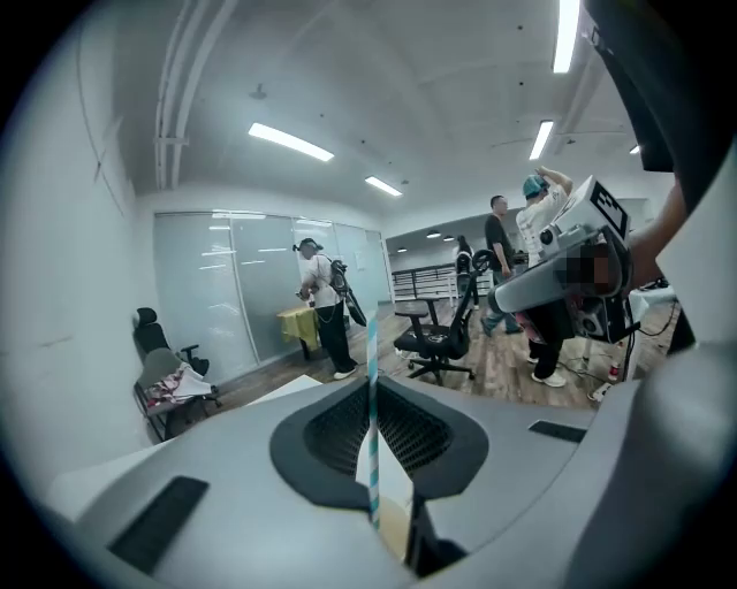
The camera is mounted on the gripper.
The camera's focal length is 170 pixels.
What's nearer the camera in this picture, the spot at (270, 323) or the spot at (489, 191)?
(a) the spot at (270, 323)
(b) the spot at (489, 191)
Answer:
(a) the spot at (270, 323)
Estimate the camera's range to the spot at (434, 203).
(a) 6.12 m
(b) 9.12 m
(c) 13.58 m
(d) 4.11 m
Answer:
(d) 4.11 m
Find the real distance, not the image one, between the spot at (471, 358) and the spot at (434, 203).
(a) 1.88 m
(b) 8.67 m
(c) 4.04 m
Answer:
(c) 4.04 m
Which is farther out, the spot at (305, 155) or the spot at (473, 278)?
(a) the spot at (305, 155)
(b) the spot at (473, 278)
Answer:
(a) the spot at (305, 155)
